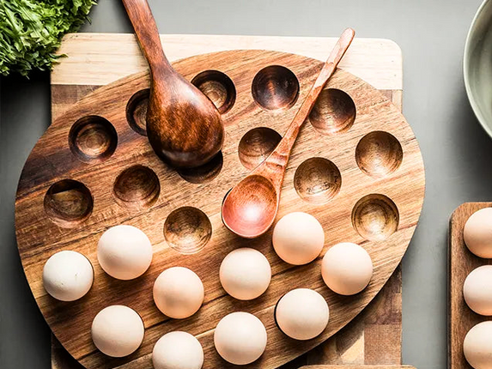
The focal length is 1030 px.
distance the point at (284, 288) and the large oval wooden egg tray at pixel (187, 205)
Roughly is fine.
11 centimeters.
What distance separates the wooden spoon at pixel (271, 171) from the camera? Roughly is fine.
89 centimeters.
Is the large oval wooden egg tray at pixel (187, 205) at less than 40 centimeters from the camera?
No.
What's the camera depth reading for the point at (311, 9)? Roughly is fine.
93 centimeters.
Find the depth of the point at (356, 349). Roughly is fine.
92 centimeters.
What is the distance between the wooden spoon at pixel (271, 171) and the point at (311, 9), measured point to point? Roughly is fine.
16 centimeters.
